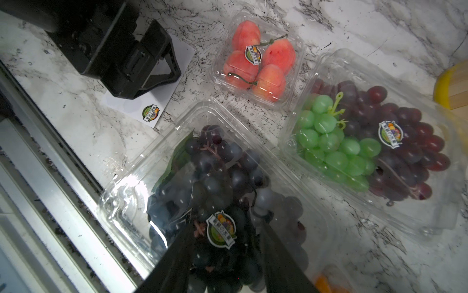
the red-fruit box at (x=256, y=65) forward distance from tips along the gripper's axis (centimetres): 15.7
the red-fruit box at (x=256, y=65) side-to-side offset relative to the gripper (centimetres; positive means right): +3.2
